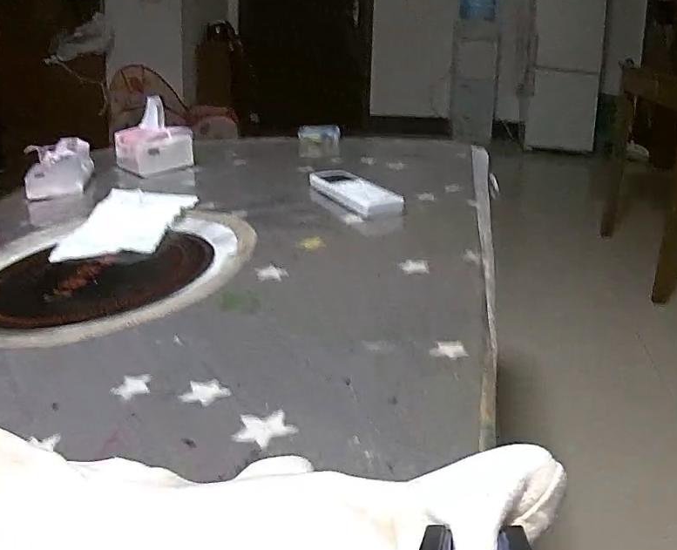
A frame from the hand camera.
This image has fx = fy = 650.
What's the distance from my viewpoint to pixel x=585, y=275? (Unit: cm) I'd say 227.7 centimeters.
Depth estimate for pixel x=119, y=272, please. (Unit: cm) Maybe 55.8 centimeters.
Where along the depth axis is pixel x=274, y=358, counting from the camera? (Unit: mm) Looks like 390 millimeters.
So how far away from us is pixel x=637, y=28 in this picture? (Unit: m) Its depth is about 4.295 meters.
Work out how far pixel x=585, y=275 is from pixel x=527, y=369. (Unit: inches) 30.3 inches or so.
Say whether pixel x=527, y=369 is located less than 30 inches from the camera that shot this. No
